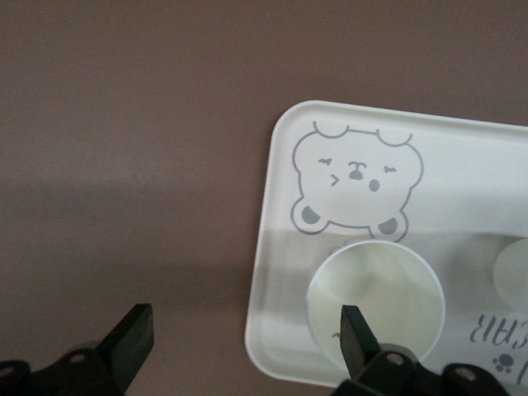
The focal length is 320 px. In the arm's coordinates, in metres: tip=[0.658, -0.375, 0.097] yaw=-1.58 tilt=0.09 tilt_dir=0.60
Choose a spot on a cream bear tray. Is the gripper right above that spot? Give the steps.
Cream bear tray: pixel (433, 185)
Spot straight below the gripper: (259, 277)
Gap right in the image ≈ 0.139 m
Gap up in the image ≈ 0.070 m
Image right, in the arm's axes = (cos(yaw), sin(yaw)) = (cos(-1.58), sin(-1.58)) = (-0.009, -1.000)
Image up, in the arm's axes = (-sin(yaw), cos(yaw)) = (1.000, -0.009)
Move = gap right · image right + gap up · image up = 0.139 · (-0.009, -1.000) + 0.070 · (1.000, -0.009) = (0.069, -0.140) m
Goal = tip + move = (0.658, -0.375) + (0.069, -0.140) = (0.727, -0.515) m
Length of the move = √(0.069² + (-0.140)²) = 0.156 m
Lined up (within 0.02 m)? 0.156 ≥ 0.02, so no
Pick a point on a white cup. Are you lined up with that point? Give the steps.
White cup: pixel (380, 276)
Spot straight below the gripper: (259, 277)
Gap right in the image ≈ 0.097 m
Gap up in the image ≈ -0.002 m
Image right, in the arm's axes = (cos(yaw), sin(yaw)) = (cos(-1.58), sin(-1.58)) = (-0.009, -1.000)
Image up, in the arm's axes = (-sin(yaw), cos(yaw)) = (1.000, -0.009)
Move = gap right · image right + gap up · image up = 0.097 · (-0.009, -1.000) + (-0.002) · (1.000, -0.009) = (-0.003, -0.097) m
Goal = tip + move = (0.658, -0.375) + (-0.003, -0.097) = (0.655, -0.472) m
Length of the move = √((-0.003)² + (-0.097)²) = 0.097 m
Lined up (within 0.02 m)? 0.097 ≥ 0.02, so no
